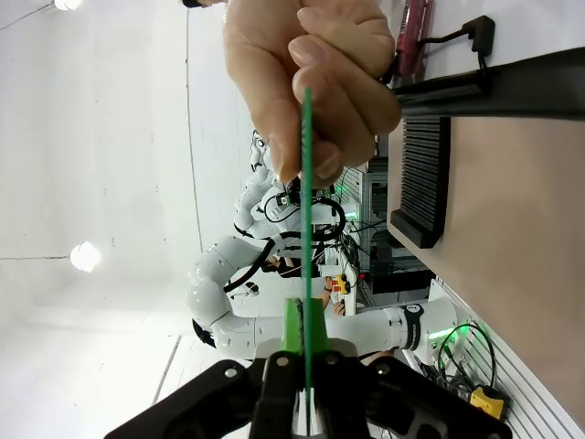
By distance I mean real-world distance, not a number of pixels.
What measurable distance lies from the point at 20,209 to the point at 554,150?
662.0 centimetres

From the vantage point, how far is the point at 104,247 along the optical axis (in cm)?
500.0

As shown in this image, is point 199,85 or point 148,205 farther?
point 148,205

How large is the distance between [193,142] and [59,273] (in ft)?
11.421

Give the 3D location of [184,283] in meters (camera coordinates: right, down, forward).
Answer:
(-1.868, 0.962, 5.338)

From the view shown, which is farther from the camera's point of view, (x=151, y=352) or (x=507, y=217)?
(x=151, y=352)

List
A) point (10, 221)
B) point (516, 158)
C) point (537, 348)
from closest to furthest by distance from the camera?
point (537, 348) → point (516, 158) → point (10, 221)

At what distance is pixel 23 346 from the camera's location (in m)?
3.267

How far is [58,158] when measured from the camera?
4.338 m

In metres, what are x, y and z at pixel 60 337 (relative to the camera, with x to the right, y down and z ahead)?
(-3.253, 1.554, 3.582)

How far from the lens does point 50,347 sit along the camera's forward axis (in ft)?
11.070

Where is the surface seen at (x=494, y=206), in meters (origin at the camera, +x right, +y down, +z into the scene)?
(0.299, -0.030, 0.428)

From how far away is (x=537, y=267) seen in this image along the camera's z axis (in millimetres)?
331

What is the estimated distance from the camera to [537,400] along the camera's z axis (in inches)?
17.31

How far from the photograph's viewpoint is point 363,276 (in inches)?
79.92

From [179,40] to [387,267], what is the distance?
4.299 metres

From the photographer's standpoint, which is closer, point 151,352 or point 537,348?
point 537,348

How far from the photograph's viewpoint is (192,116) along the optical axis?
456.7cm

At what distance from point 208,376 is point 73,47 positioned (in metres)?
5.833

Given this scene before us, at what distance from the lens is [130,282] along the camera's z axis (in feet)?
17.194

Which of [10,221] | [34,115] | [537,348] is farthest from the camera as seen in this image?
[10,221]

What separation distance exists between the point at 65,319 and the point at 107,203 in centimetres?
199.5

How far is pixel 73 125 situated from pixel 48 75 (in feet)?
3.432
